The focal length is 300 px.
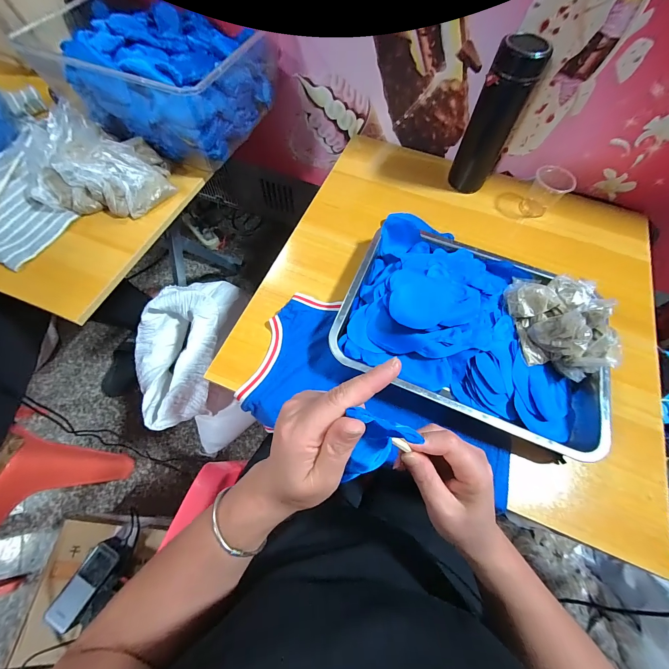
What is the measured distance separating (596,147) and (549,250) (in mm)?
246

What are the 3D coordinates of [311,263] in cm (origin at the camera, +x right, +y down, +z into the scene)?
(-4.0, -12.2, 51.2)

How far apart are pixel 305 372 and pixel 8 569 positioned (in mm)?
1037

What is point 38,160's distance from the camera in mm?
490

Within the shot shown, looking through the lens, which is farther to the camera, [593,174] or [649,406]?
[593,174]

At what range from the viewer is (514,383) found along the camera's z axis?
401 mm

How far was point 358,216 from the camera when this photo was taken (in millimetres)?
585

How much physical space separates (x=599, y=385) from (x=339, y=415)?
419 mm

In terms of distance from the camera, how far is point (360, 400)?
17.2 centimetres

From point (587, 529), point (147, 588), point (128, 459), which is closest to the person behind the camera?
point (147, 588)

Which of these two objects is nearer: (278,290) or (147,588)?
(147,588)

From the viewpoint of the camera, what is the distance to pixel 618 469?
0.40 meters

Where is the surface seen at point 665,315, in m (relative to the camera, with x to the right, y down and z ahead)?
(1.218, -0.071, 1.098)

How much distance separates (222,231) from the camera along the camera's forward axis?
1.28 m

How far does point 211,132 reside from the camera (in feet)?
1.63

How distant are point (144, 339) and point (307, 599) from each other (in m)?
0.69

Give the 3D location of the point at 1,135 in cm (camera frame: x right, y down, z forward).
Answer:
(-63.0, -37.8, 56.6)

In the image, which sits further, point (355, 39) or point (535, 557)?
point (535, 557)

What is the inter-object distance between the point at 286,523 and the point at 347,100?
82.2 cm

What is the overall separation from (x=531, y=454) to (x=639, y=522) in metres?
0.14

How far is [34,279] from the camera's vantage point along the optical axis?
17.56 inches

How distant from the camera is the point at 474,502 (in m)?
0.23

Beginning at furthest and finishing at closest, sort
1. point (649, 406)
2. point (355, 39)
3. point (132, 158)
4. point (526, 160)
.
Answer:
1. point (526, 160)
2. point (355, 39)
3. point (132, 158)
4. point (649, 406)
